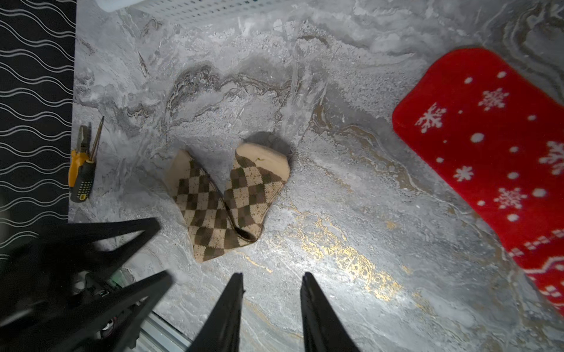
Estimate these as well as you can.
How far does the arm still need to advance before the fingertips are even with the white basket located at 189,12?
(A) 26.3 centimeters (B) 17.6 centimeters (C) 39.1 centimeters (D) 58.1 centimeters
A
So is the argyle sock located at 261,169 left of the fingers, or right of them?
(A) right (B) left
B
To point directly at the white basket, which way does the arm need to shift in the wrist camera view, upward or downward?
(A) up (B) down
A
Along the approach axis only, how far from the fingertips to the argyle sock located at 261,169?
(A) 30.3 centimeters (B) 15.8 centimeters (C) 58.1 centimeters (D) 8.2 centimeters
B
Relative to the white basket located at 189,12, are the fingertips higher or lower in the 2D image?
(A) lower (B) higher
A
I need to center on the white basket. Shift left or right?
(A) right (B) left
B
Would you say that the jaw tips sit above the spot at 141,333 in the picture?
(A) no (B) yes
B
